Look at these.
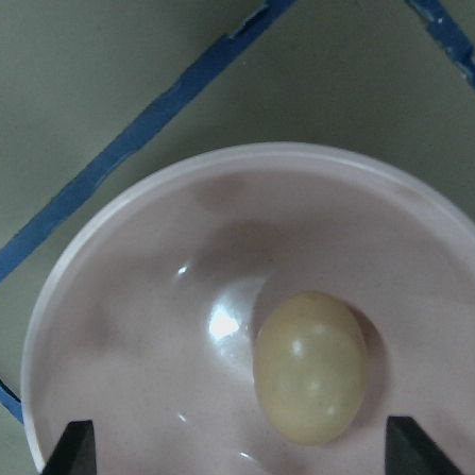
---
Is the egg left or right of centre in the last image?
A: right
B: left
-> A: right
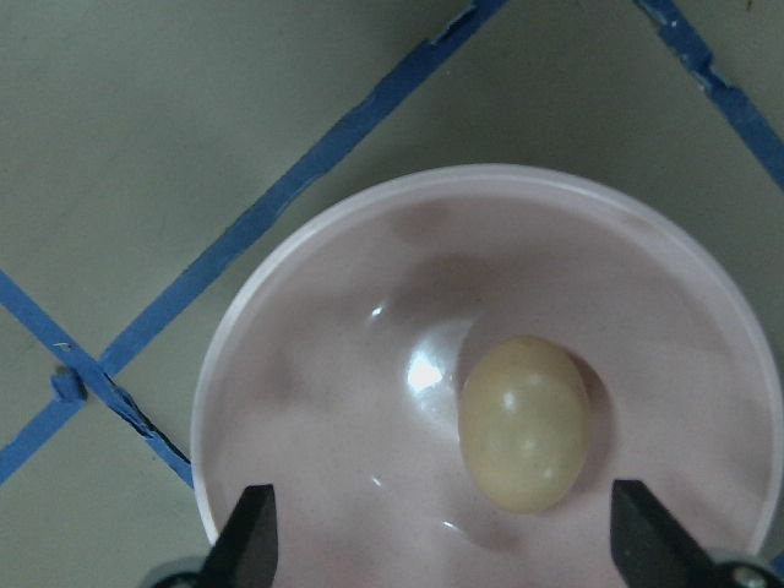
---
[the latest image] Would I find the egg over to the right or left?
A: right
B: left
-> A: right
